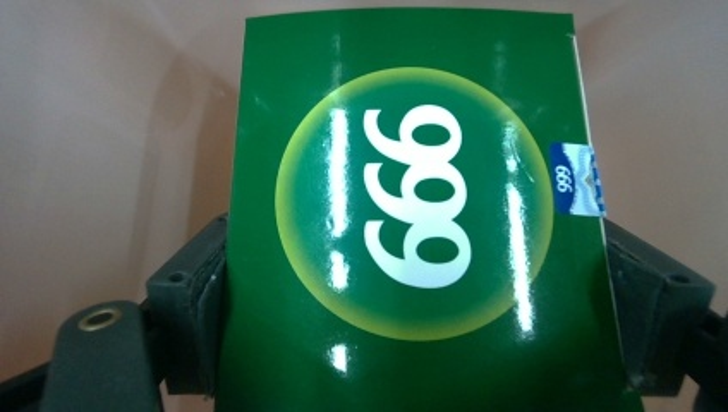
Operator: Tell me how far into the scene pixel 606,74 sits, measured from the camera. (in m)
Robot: 0.17 m
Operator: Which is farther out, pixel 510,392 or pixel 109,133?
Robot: pixel 109,133
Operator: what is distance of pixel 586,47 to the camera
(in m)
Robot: 0.17 m
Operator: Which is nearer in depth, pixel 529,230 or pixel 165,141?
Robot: pixel 529,230
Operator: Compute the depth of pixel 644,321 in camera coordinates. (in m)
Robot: 0.07 m
